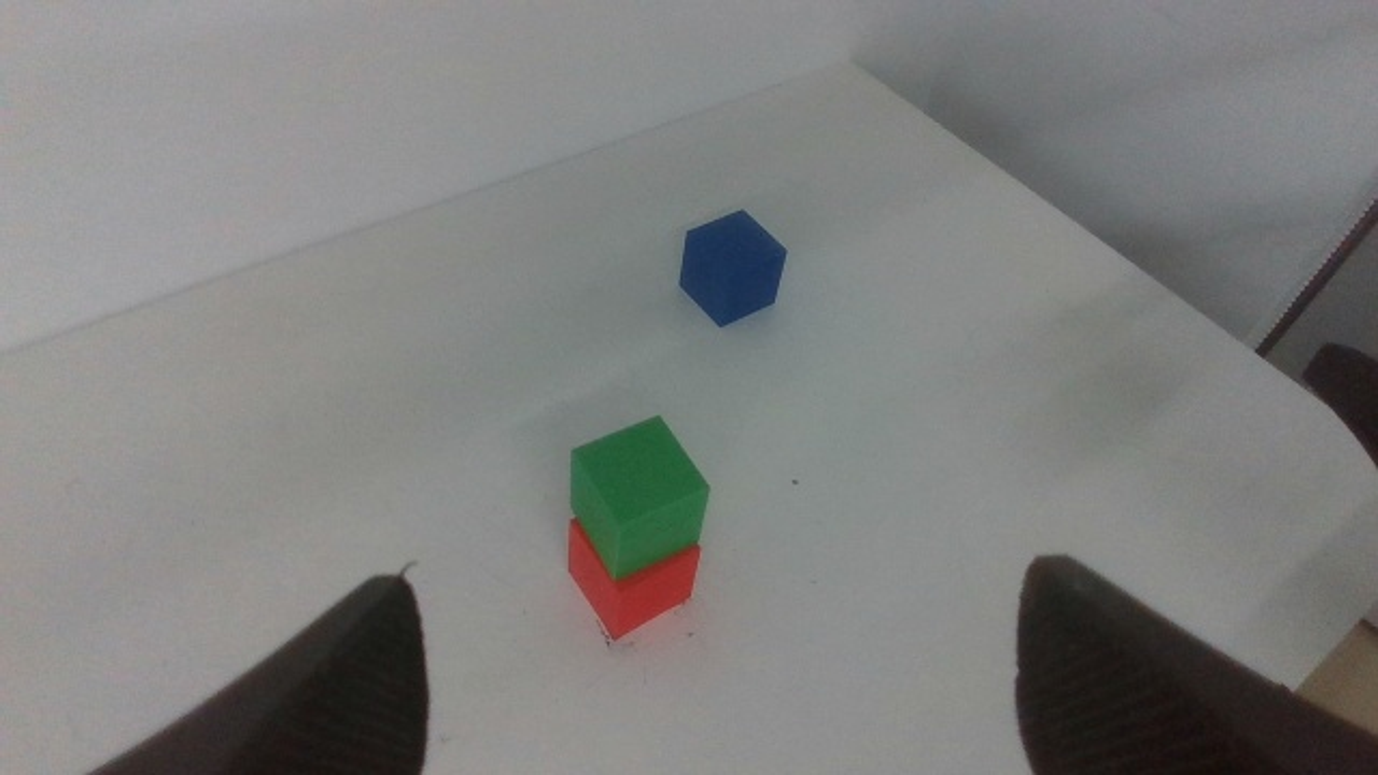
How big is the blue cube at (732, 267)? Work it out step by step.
True span ≈ 7.4 cm
Endpoints: (693, 228), (769, 304)
Span in the image = √((769 − 693)² + (304 − 228)²) = 107 px
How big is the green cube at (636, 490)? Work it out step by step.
True span ≈ 6.6 cm
Endpoints: (611, 436), (668, 557)
Span in the image = √((668 − 611)² + (557 − 436)²) = 134 px
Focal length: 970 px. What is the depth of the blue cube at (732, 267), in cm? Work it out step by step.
Distance = focal length × true span / span in the image = 970 × 7.4 / 107 = 67.1 cm
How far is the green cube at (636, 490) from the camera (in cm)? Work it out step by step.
Distance = focal length × true span / span in the image = 970 × 6.6 / 134 = 47.8 cm
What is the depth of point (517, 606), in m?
0.523
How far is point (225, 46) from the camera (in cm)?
56.2
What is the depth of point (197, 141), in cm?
59.0
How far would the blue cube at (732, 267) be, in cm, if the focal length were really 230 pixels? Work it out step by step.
Distance = focal length × true span / span in the image = 230 × 7.4 / 107 = 15.9 cm
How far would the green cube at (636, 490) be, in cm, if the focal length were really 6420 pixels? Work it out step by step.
Distance = focal length × true span / span in the image = 6420 × 6.6 / 134 = 316.2 cm
